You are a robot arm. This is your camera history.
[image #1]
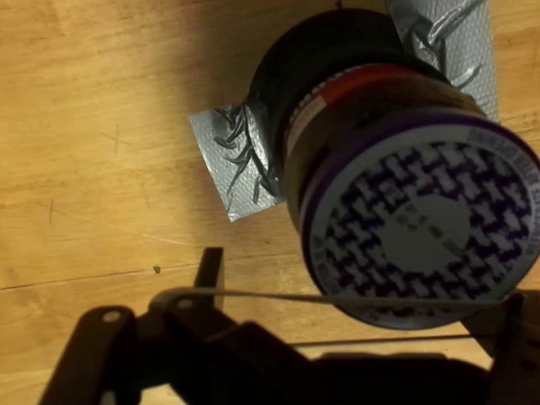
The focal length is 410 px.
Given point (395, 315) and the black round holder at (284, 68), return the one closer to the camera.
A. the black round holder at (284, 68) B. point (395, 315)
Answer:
B. point (395, 315)
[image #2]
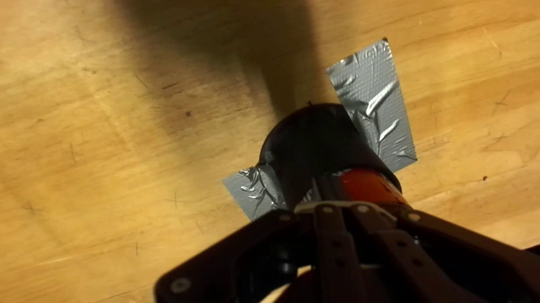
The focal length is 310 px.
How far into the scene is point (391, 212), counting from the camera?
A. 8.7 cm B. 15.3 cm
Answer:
B. 15.3 cm
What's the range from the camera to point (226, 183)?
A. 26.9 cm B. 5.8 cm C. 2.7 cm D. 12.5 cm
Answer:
A. 26.9 cm
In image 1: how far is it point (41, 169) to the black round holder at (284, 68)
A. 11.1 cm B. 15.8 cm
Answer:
B. 15.8 cm
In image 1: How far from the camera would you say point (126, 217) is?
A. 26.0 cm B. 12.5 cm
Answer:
A. 26.0 cm
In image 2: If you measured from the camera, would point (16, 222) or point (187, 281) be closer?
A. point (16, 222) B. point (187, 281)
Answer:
B. point (187, 281)
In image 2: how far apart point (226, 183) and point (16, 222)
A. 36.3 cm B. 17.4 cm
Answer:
B. 17.4 cm
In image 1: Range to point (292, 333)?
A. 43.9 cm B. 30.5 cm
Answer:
B. 30.5 cm
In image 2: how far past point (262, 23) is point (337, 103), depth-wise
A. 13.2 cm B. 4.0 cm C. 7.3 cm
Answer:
B. 4.0 cm
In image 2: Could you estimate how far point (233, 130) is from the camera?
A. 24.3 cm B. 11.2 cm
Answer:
A. 24.3 cm
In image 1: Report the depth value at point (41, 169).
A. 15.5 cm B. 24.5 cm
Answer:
B. 24.5 cm
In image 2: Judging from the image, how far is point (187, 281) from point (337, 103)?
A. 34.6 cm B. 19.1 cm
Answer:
B. 19.1 cm
